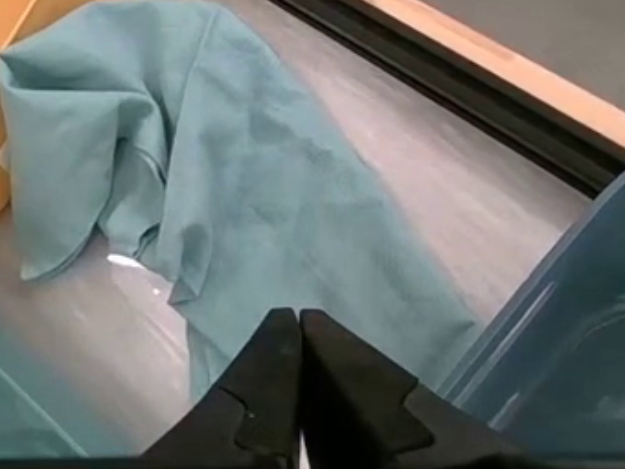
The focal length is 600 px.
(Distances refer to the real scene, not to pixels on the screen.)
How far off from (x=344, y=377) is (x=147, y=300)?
264mm

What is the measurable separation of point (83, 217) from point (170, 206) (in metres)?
0.07

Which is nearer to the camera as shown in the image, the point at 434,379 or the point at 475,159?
the point at 434,379

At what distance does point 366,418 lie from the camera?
0.07 m

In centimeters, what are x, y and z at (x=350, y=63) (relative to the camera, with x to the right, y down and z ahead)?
(2.0, -9.5, 33.5)

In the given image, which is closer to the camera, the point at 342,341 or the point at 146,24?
the point at 342,341

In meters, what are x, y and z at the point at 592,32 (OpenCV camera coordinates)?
(0.547, -0.399, 1.231)

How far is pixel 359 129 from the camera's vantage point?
1.059ft

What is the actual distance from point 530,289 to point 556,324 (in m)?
0.08

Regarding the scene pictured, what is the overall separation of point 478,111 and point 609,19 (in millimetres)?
1109

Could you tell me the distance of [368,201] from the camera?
0.30 m

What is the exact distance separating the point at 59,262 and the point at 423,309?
0.667ft

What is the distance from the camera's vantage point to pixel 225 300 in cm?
30.3

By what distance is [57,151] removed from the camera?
29.6cm

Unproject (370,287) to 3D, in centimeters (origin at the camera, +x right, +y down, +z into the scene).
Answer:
(2.7, 2.5, 29.0)

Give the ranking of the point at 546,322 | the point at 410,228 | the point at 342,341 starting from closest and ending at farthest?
the point at 342,341
the point at 546,322
the point at 410,228

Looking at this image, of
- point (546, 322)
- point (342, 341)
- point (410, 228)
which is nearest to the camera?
point (342, 341)

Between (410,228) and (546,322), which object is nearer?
(546,322)

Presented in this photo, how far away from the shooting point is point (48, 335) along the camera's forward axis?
0.33 meters

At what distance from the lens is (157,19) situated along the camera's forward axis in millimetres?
315

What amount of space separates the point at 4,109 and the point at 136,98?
0.222 feet

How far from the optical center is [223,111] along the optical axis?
1.021 feet

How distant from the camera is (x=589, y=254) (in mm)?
220
